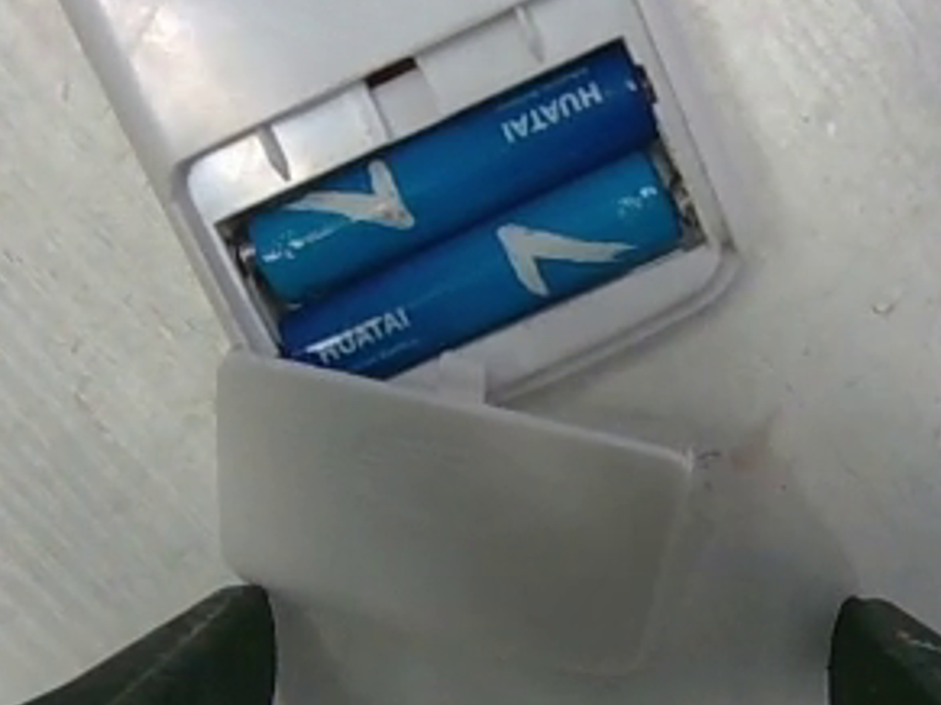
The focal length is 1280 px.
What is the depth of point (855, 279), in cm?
14.1
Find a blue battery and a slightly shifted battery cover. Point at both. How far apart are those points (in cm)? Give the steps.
Blue battery: pixel (519, 147), depth: about 12.6 cm
Slightly shifted battery cover: pixel (489, 528), depth: about 13.2 cm
Difference across the image: about 3.8 cm
Depth difference = 13.2 - 12.6 = 0.6 cm
Total distance = sqrt(difference across the image^2 + depth difference^2) = sqrt(3.8^2 + 0.6^2) = 3.8 cm
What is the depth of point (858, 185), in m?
0.138
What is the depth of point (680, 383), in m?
0.145
